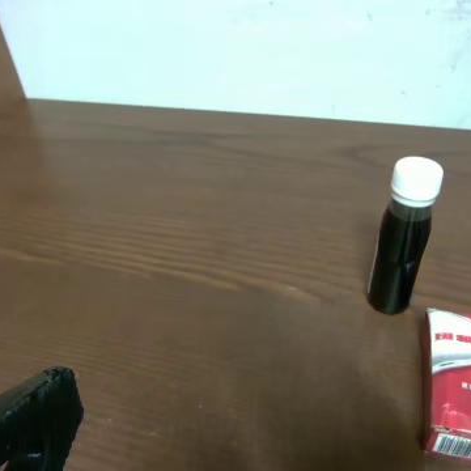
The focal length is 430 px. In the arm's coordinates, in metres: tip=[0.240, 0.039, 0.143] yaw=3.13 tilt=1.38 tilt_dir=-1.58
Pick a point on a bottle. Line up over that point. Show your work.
Bottle: pixel (418, 172)
Spot straight below the gripper: below the image
Error right in the image ≈ 0.088 m
Error up in the image ≈ 0.170 m
Image right, in the arm's axes = (cos(yaw), sin(yaw)) = (cos(3.13), sin(3.13)) = (-1.000, 0.012)
Image up, in the arm's axes = (-sin(yaw), cos(yaw)) = (-0.012, -1.000)
Move = error right · image right + error up · image up = 0.088 · (-1.000, 0.012) + 0.170 · (-0.012, -1.000) = (-0.090, -0.169) m
New position = tip + move = (0.240, 0.039) + (-0.090, -0.169) = (0.150, -0.130) m
Length of the move = √((-0.090)² + (-0.169)²) = 0.191 m
Already lined up (within 0.02 m)? 0.191 ≥ 0.02, so no
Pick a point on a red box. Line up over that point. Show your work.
Red box: pixel (470, 340)
Spot straight below the gripper: below the image
Error right in the image ≈ 0.123 m
Error up in the image ≈ 0.112 m
Image right, in the arm's axes = (cos(yaw), sin(yaw)) = (cos(3.13), sin(3.13)) = (-1.000, 0.012)
Image up, in the arm's axes = (-sin(yaw), cos(yaw)) = (-0.012, -1.000)
Move = error right · image right + error up · image up = 0.123 · (-1.000, 0.012) + 0.112 · (-0.012, -1.000) = (-0.124, -0.111) m
New position = tip + move = (0.240, 0.039) + (-0.124, -0.111) = (0.116, -0.072) m
Length of the move = √((-0.124)² + (-0.111)²) = 0.166 m
Already lined up (within 0.02 m)? 0.166 ≥ 0.02, so no
